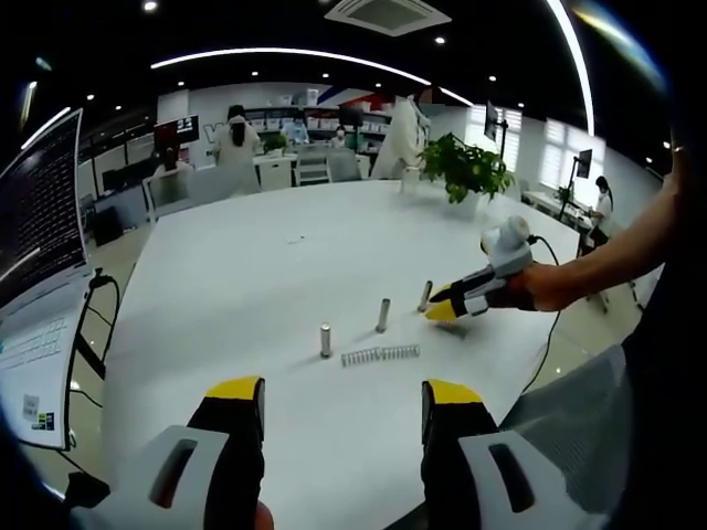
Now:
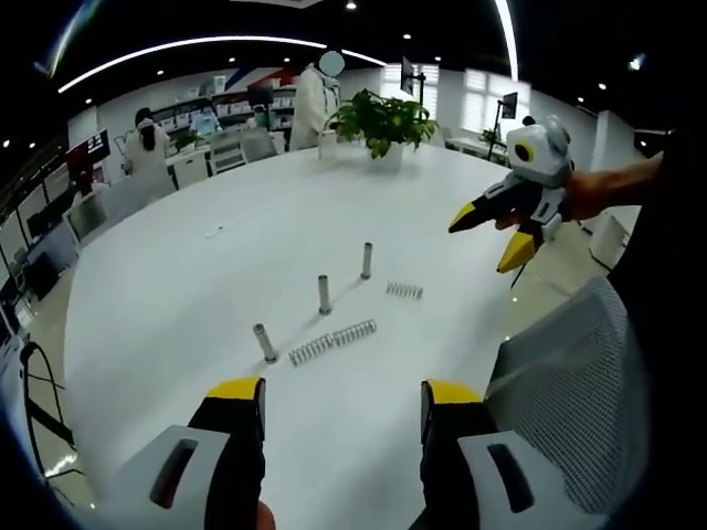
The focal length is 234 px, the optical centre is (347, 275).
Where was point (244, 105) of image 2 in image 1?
[334, 122]
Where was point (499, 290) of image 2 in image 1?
[535, 345]
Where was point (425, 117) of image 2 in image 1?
[503, 170]
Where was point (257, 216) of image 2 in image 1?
[337, 235]
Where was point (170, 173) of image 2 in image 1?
[256, 172]
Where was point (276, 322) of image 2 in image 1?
[337, 328]
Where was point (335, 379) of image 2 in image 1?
[373, 385]
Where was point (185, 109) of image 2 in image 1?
[276, 114]
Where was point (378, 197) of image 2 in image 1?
[448, 240]
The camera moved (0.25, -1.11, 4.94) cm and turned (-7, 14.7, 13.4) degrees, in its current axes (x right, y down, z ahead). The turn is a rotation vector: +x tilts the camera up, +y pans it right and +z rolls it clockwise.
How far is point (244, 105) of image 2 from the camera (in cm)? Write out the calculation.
In image 1: (334, 122)
Lens distortion: too large to triangulate
Estimated depth ≈ 397.8 cm
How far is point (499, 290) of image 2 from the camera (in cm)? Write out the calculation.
In image 1: (535, 345)
Lens distortion: too large to triangulate
Estimated depth ≈ 33.3 cm
